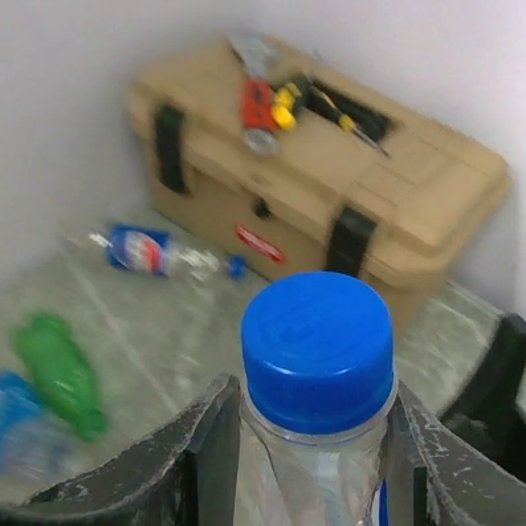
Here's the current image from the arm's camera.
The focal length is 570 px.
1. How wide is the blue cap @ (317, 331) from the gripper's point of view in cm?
My estimate is 2.9 cm.
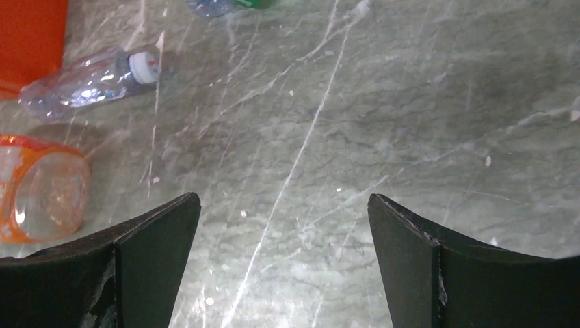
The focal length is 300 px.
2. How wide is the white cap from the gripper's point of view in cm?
My estimate is 2.9 cm.
